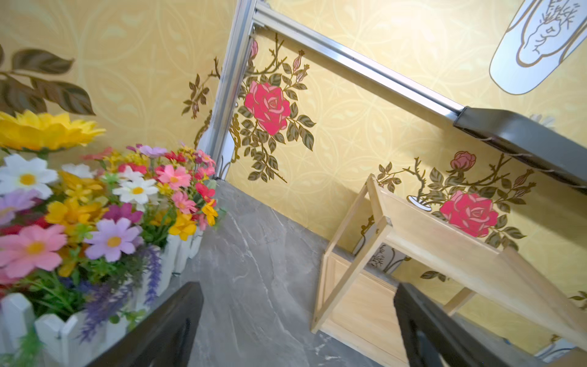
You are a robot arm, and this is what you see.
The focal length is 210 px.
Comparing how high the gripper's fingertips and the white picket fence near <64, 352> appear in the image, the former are higher.
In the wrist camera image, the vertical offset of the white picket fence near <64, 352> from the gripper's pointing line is 9.9 cm down.
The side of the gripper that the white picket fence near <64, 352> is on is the left.
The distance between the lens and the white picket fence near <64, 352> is 16.1 cm.
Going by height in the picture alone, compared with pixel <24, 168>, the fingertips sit lower.
